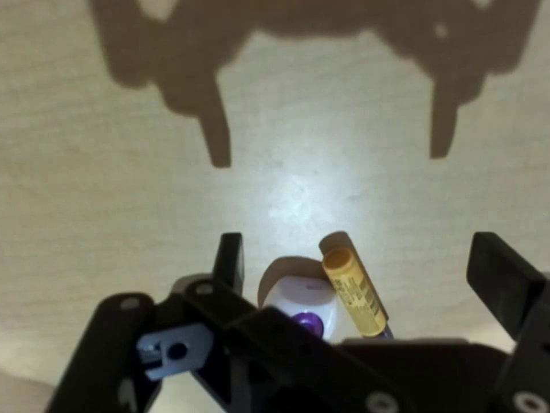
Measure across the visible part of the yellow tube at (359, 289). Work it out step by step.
Actual size ~ 1.6 cm
Edge pixels: (341, 300), (370, 283)
Apparent size = sqrt((370 - 341)**2 + (300 - 283)**2) = 34 px
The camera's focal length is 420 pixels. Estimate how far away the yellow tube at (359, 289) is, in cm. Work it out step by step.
Distance from the camera = focal length * actual size / apparent size = 420 * 1.6 / 34 = 19.8 cm
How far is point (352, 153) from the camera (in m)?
0.182
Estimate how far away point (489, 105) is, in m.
0.173
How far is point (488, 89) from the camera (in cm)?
16.9
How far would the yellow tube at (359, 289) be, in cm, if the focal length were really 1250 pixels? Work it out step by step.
Distance from the camera = focal length * actual size / apparent size = 1250 * 1.6 / 34 = 58.8 cm
